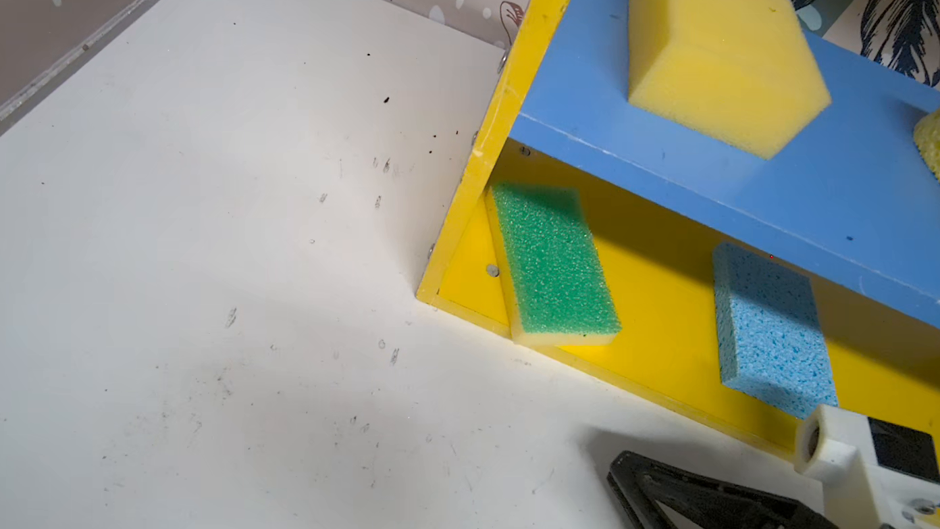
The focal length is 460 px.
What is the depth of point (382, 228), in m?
0.327
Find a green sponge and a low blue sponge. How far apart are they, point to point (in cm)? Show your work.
Green sponge: at (552, 259), depth ~ 30.3 cm
Low blue sponge: at (770, 322), depth ~ 32.9 cm
Difference across the image ~ 17.0 cm
Depth difference = 32.9 - 30.3 = 2.6 cm
Total distance = sqrt(difference across the image**2 + depth difference**2) = sqrt(17.0**2 + 2.6**2) = 17.2 cm
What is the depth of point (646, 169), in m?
0.186
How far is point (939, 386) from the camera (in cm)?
35.6
